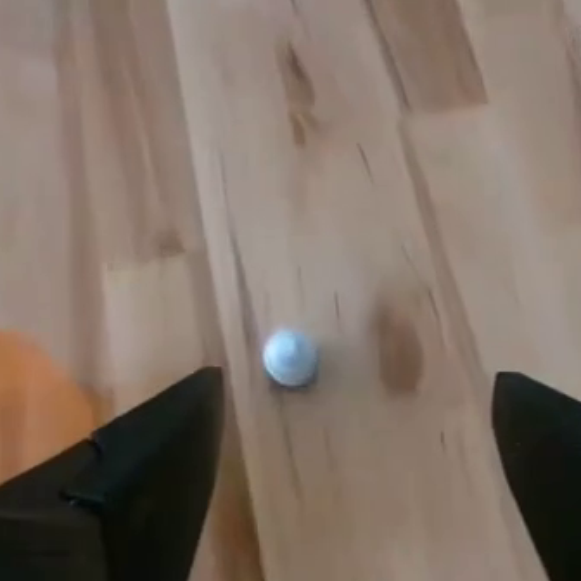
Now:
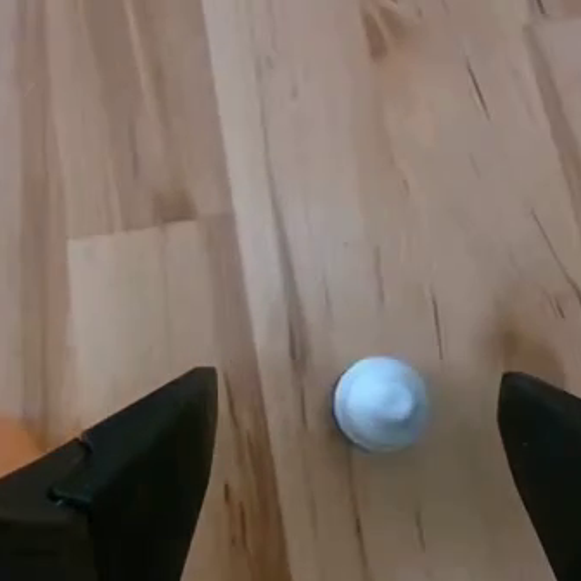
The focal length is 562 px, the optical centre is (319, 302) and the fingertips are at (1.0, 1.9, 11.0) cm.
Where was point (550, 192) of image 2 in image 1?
[411, 228]
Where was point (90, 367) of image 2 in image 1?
[118, 355]
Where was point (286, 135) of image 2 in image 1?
[240, 197]
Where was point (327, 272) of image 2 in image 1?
[267, 286]
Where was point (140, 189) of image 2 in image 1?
[147, 235]
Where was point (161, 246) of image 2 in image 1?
[160, 273]
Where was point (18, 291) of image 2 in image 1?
[70, 305]
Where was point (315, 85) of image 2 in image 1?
[258, 163]
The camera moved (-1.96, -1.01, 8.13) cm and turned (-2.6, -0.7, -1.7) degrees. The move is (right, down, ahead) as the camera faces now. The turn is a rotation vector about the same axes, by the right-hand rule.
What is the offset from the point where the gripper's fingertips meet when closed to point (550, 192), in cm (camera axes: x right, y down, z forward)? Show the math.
In image 1: (411, 228)
Lens distortion: small
Without the rotation = (411, 228) rotated by (2.6, 0.7, 1.7) degrees = (421, 205)
Disparity in x = 421 - 550 = -129 px
Pixels from centre = 421 - 319 = 102 px
Depth = (focal length * move right - pixels from centre * move ahead) / disparity = (562 * (-1.96) - 102 * 8.13) / (-129) = (-1101.52 - 829.26) / (-129) = -1930.78 / (-129) = 15.0 cm
Right of the camera = (x - centre x) * depth / focal length = (550 - 319) * 15.0 / 562 = 6.2 cm
Down from the camera = (y - centre y) * depth / focal length = (192 - 302) * 15.0 / 562 = -2.9 cm
From the fingertips = (right, down, depth) - fingertips = (6.2, -2.9, 15.0) - (1.0, 1.9, 11.0) = (5.2, -4.8, 4.0) cm
If I closed now, would that point be between the fingertips? no
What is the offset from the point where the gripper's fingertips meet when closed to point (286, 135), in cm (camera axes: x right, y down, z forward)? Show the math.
In image 1: (240, 197)
Lens distortion: small
Without the rotation = (240, 197) rotated by (2.6, 0.7, 1.7) degrees = (250, 168)
Disparity in x = 250 - 286 = -36 px
Pixels from centre = 250 - 319 = -69 px
Depth = (focal length * move right - pixels from centre * move ahead) / disparity = (562 * (-1.96) - (-69) * 8.13) / (-36) = (-1101.52 - (-560.97)) / (-36) = -540.55 / (-36) = 15.0 cm
Right of the camera = (x - centre x) * depth / focal length = (286 - 319) * 15.0 / 562 = -0.9 cm
Down from the camera = (y - centre y) * depth / focal length = (135 - 302) * 15.0 / 562 = -4.5 cm
From the fingertips = (right, down, depth) - fingertips = (-0.9, -4.5, 15.0) - (1.0, 1.9, 11.0) = (-1.9, -6.4, 4.0) cm
If I closed now, would that point be between the fingertips? no
